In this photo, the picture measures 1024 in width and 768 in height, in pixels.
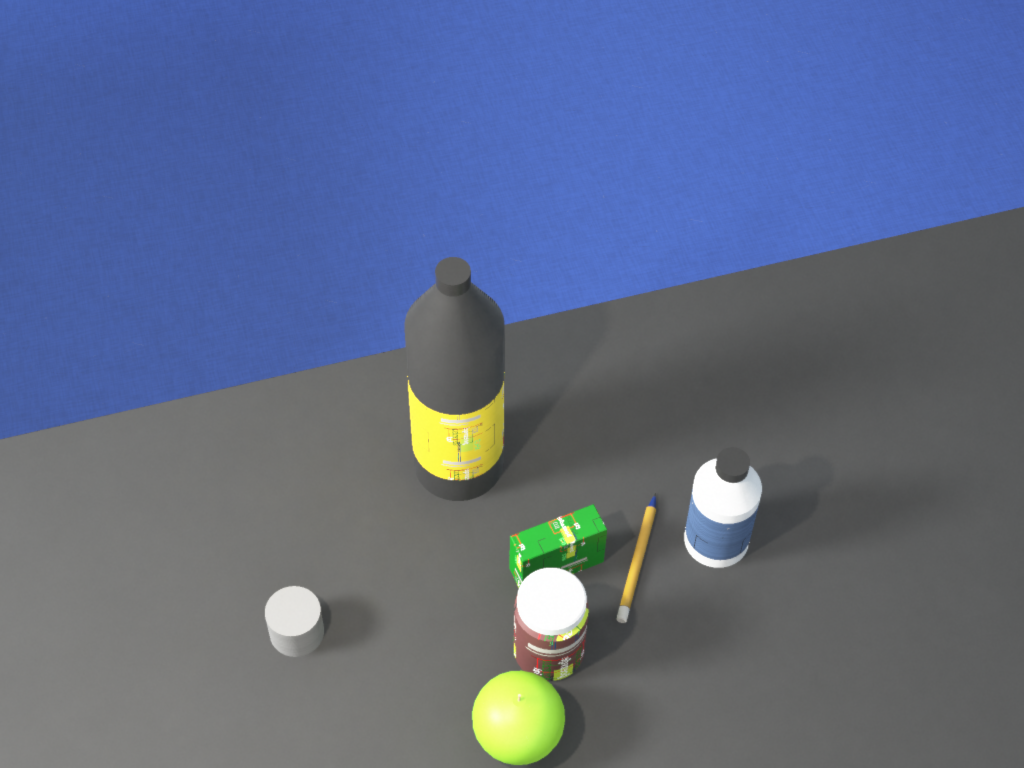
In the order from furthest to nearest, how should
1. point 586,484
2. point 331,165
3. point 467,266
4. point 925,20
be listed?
1. point 925,20
2. point 331,165
3. point 586,484
4. point 467,266

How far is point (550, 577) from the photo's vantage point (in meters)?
1.568

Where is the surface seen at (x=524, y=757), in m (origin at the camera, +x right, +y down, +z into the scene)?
(0.011, 0.323, 1.543)

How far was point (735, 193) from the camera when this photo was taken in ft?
9.465

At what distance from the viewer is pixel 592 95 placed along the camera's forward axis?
300.0 centimetres

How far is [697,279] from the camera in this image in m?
2.788

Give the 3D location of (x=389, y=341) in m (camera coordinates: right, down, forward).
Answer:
(-0.186, -0.065, 2.718)

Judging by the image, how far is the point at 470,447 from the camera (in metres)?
1.655

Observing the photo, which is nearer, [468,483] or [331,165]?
[468,483]

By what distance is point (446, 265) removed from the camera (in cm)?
150.3

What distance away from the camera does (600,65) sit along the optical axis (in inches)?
119.61

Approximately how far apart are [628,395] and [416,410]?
26.7 cm

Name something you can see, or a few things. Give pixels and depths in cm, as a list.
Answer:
- pen (637, 561): 168.9 cm
- box (559, 544): 163.5 cm

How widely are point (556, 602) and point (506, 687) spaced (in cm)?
8.5

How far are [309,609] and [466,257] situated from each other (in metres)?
1.259

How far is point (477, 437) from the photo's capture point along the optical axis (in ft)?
5.399

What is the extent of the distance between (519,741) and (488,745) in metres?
0.031

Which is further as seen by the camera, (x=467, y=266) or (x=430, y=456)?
(x=430, y=456)
